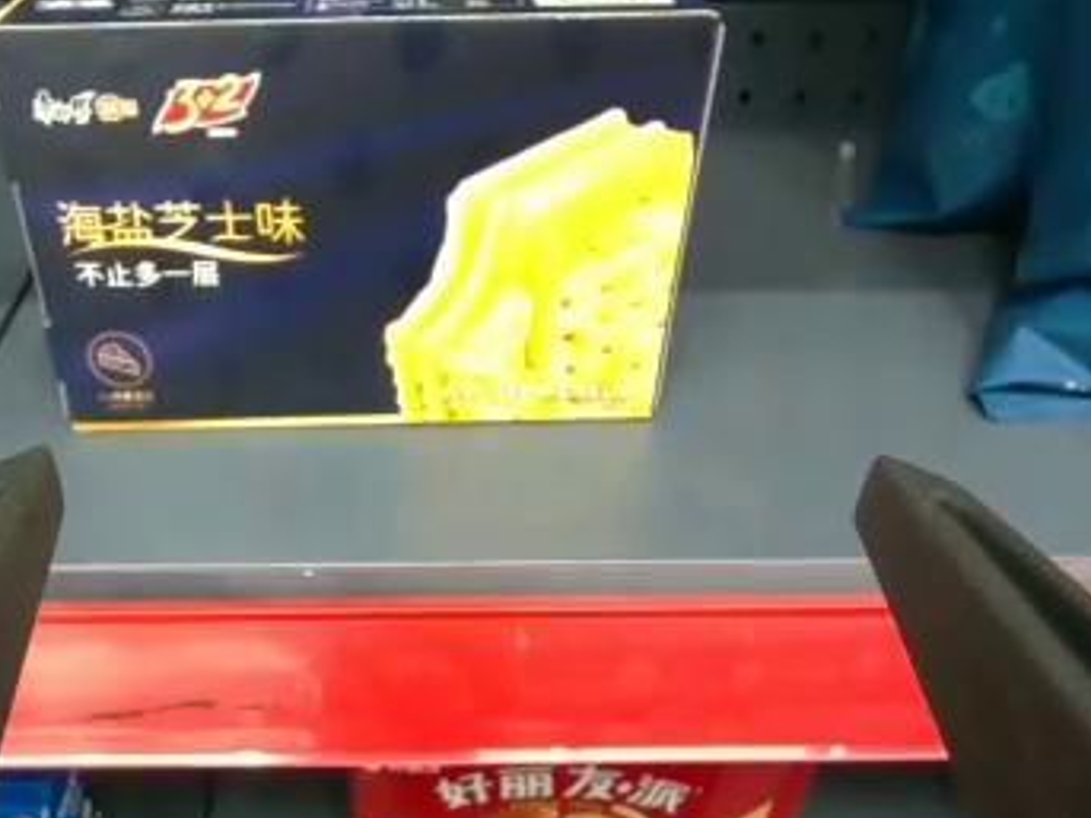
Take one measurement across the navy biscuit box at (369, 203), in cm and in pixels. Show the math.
Real size ≈ 17.0 cm
Edges: (20, 210), (691, 198)
Size in pixels = √((691 - 20)² + (210 - 198)²) = 671 px
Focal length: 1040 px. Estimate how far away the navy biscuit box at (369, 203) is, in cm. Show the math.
Depth = focal length · real size / size in pixels = 1040 · 17.0 / 671 = 26.3 cm
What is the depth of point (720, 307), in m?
0.343
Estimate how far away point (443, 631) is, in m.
0.242
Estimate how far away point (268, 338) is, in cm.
27.9
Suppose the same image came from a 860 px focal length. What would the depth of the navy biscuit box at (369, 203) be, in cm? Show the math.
Depth = focal length · real size / size in pixels = 860 · 17.0 / 671 = 21.8 cm
